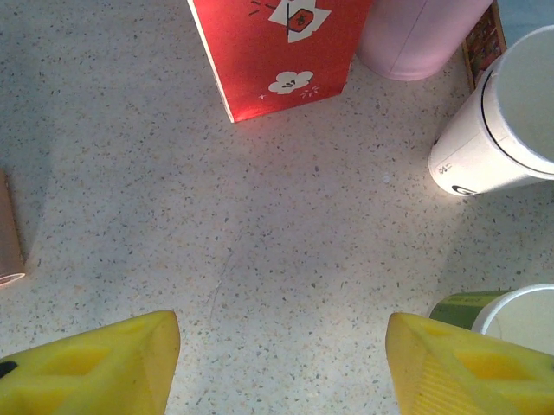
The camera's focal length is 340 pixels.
Hand placement for shoving the white paper cup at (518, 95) away from the gripper: right or left side of it, from the camera's view? -> left
Say someone nudges the white paper cup straight away from the middle of the picture. Would it slide left or right? -> right
